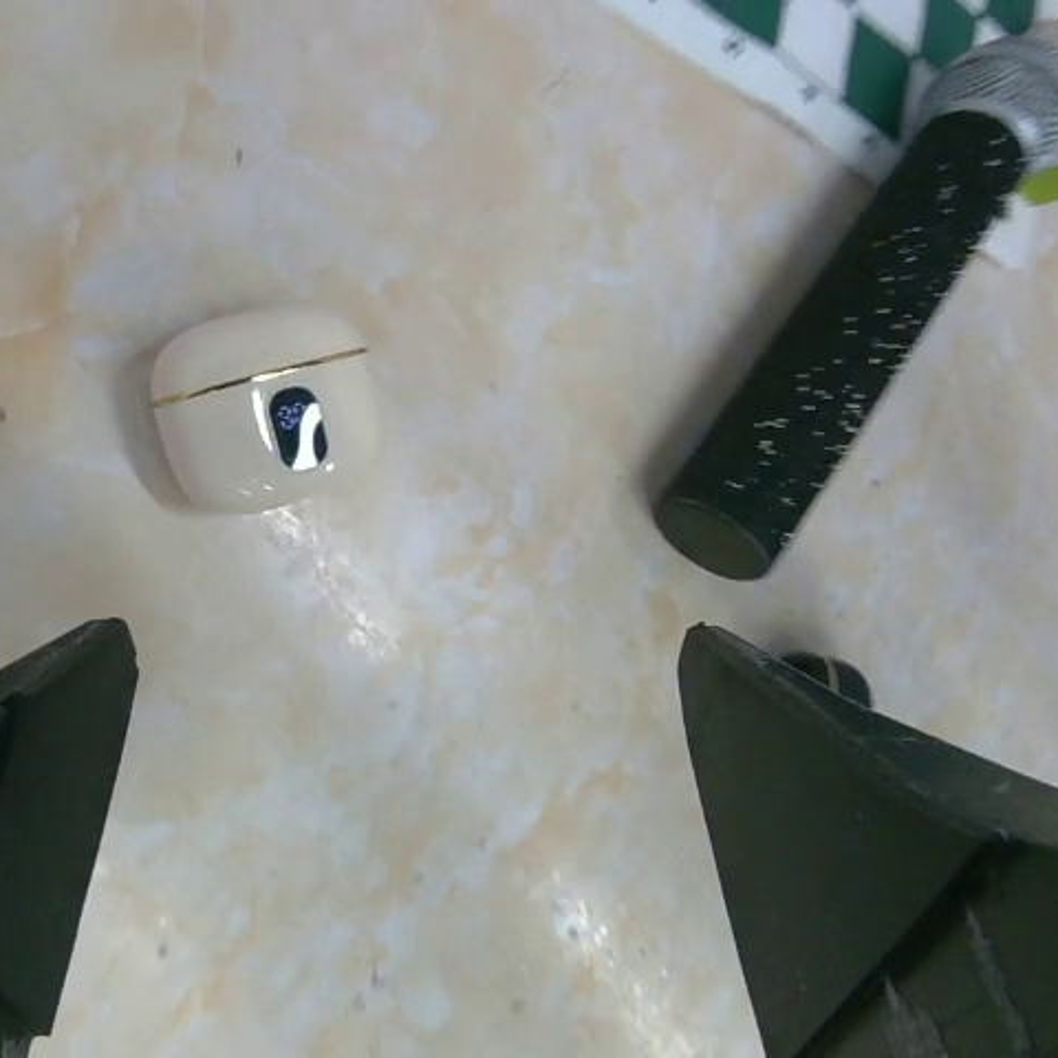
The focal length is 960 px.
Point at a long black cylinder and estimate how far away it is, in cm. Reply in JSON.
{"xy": [757, 472], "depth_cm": 27.8}
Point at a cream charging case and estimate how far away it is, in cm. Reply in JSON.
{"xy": [263, 395], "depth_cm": 21.3}
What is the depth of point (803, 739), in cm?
10.2
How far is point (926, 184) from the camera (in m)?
0.32
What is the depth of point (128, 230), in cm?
22.1
